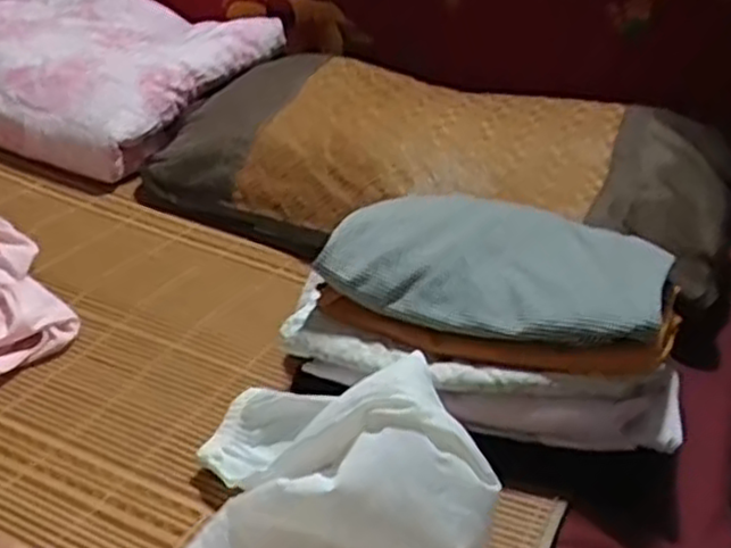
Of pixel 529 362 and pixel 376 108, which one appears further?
pixel 376 108

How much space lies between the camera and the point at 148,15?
4.061 feet

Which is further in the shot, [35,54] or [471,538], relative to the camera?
[35,54]

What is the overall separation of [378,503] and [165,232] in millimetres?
558

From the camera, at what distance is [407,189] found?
0.889 m

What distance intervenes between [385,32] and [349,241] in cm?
75.1

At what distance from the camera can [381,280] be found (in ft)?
2.117

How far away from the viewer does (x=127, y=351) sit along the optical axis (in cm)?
76.7

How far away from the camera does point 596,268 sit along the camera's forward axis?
642 millimetres

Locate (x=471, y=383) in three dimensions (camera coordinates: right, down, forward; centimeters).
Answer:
(7.8, 8.1, 61.4)

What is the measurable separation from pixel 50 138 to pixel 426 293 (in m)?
0.597

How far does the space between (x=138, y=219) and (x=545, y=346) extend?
56.1 centimetres

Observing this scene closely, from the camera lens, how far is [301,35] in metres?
1.244

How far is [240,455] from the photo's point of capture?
2.028 feet

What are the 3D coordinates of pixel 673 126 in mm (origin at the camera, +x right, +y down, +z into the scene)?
(358, -171, 961)

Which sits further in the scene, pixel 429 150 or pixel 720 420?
pixel 429 150

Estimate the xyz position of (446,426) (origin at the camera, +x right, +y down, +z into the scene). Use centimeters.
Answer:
(5.1, 9.7, 52.7)

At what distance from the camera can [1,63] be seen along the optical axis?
3.623 ft

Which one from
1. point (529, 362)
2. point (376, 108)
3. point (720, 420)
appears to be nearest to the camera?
point (529, 362)

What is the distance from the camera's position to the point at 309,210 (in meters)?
0.925

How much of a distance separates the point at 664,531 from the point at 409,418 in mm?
210

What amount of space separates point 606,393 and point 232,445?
0.903ft

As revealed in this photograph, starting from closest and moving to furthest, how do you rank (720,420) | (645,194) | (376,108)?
(720,420) < (645,194) < (376,108)
